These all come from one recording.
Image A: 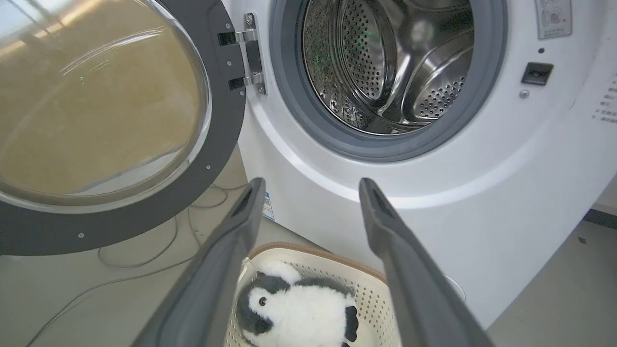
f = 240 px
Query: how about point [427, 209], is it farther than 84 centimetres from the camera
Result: no
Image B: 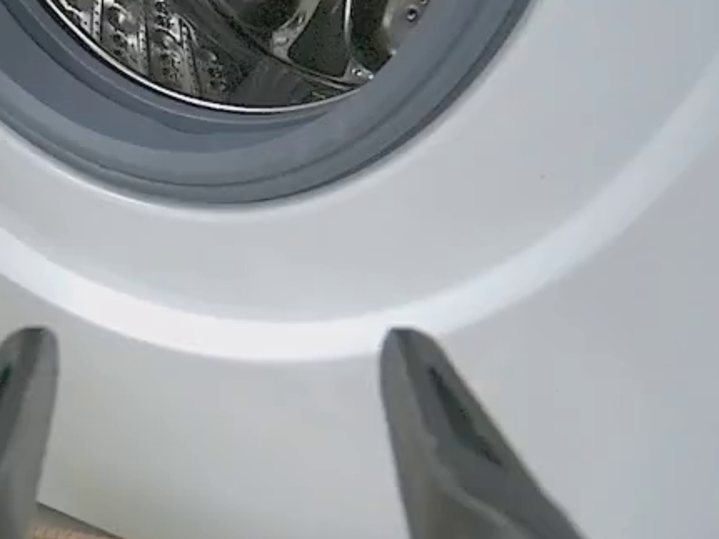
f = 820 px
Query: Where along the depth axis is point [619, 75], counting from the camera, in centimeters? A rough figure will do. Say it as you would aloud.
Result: thirty-one centimetres
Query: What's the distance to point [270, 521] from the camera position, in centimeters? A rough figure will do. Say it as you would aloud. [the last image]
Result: forty-eight centimetres
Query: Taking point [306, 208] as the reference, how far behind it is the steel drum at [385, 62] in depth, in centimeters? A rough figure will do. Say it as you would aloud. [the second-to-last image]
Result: eleven centimetres
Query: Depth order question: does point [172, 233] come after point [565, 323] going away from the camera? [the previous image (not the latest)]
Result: yes
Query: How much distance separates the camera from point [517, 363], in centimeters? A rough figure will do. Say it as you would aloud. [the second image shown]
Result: thirty-six centimetres
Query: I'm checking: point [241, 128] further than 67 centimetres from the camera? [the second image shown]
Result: no
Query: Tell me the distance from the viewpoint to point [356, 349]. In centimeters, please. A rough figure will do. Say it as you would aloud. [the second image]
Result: thirty-nine centimetres
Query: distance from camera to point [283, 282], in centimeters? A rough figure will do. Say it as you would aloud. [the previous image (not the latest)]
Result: forty-four centimetres
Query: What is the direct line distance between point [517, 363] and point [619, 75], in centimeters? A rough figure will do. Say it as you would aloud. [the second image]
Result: twelve centimetres
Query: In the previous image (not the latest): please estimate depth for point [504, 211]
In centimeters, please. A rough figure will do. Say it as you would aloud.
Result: thirty centimetres
